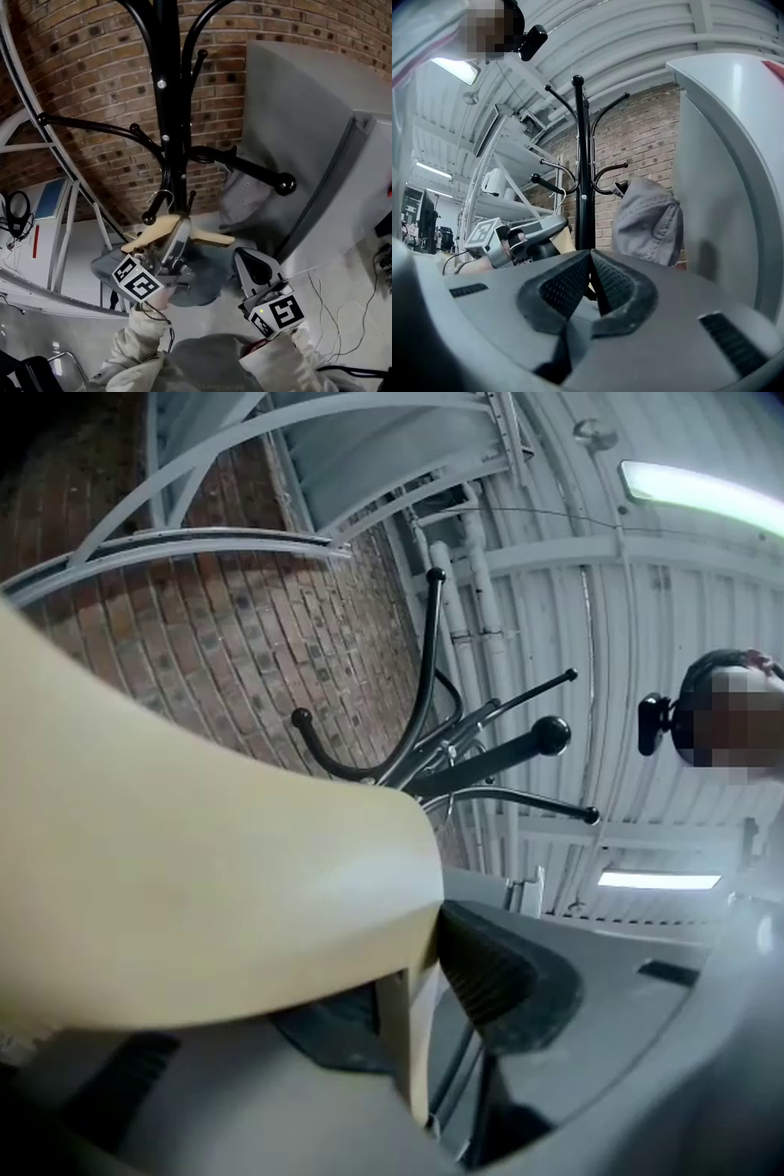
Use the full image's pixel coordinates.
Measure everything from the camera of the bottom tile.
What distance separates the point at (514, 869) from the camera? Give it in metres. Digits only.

1.83

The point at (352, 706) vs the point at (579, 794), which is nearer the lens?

point at (352, 706)

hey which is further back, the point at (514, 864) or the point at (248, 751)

point at (514, 864)

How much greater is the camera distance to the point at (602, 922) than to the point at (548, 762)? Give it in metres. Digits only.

0.59

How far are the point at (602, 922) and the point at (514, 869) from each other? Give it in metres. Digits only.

2.17

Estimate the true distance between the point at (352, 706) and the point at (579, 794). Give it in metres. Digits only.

1.89

